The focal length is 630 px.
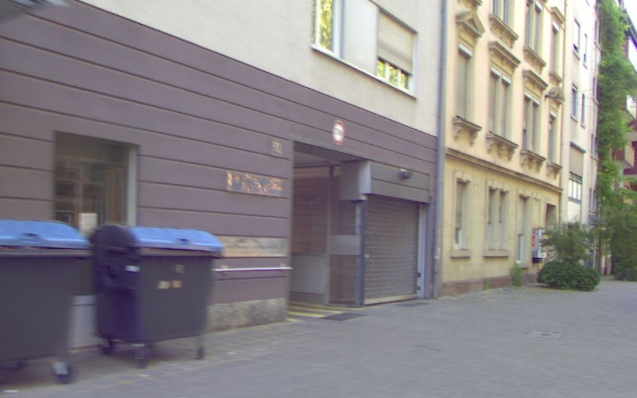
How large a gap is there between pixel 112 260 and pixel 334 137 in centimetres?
606

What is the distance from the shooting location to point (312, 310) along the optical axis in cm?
1179

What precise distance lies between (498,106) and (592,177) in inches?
562

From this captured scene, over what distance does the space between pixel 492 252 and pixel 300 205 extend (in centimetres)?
607

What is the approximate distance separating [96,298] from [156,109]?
245 centimetres

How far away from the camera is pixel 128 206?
7.72 m

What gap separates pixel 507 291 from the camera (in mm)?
18041

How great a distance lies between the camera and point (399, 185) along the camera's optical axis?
1411 cm

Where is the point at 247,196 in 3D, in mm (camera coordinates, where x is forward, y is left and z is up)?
(9504, 1086, 35)

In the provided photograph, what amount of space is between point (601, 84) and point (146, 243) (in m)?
33.2

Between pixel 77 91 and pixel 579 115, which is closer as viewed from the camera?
pixel 77 91

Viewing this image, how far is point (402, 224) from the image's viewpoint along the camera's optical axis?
1599 cm

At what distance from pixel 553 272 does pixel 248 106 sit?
594 inches

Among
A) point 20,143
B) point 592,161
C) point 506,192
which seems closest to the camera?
point 20,143

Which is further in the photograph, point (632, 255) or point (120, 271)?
point (632, 255)

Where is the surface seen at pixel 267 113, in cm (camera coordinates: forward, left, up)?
(1002, 81, 129)

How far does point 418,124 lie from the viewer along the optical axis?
1502 cm

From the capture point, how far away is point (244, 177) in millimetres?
9434

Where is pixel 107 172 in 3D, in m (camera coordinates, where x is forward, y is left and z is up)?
(9.37, 3.23, 0.40)

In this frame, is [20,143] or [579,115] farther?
[579,115]

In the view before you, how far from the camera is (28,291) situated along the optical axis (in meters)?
5.07

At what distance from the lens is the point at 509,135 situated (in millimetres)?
21486

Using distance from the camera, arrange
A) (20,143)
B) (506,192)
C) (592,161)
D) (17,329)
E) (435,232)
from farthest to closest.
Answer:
(592,161), (506,192), (435,232), (20,143), (17,329)
